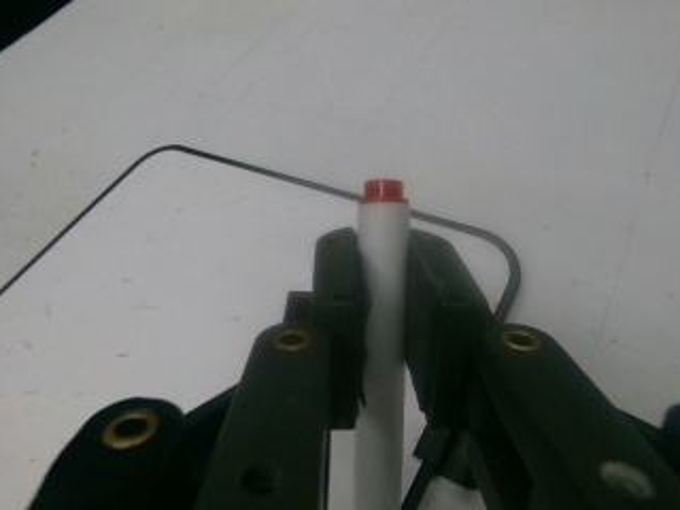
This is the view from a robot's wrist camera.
how far is it the point at <661, 58> to the board at <156, 277>
a: 5.9 inches
b: 9.7 inches
b
What distance is the white marker at <381, 287> from the camera at?
a: 3.6 inches
b: 1.0 inches
c: 1.9 inches
a
The board at <156, 277> nearer to the lens than the point at <39, 190>?
a: Yes
b: No
a
